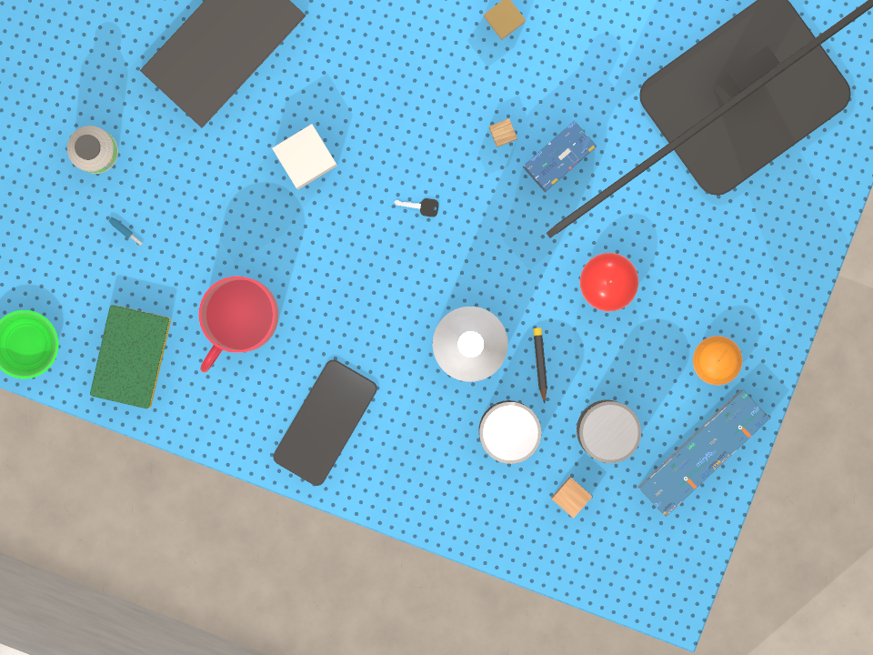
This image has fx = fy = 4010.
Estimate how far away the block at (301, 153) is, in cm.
474.7
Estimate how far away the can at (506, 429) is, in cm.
477.4
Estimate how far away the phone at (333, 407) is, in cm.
489.4
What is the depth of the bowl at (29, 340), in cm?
490.8
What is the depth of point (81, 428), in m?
5.810
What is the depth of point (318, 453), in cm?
489.0
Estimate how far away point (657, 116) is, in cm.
488.8
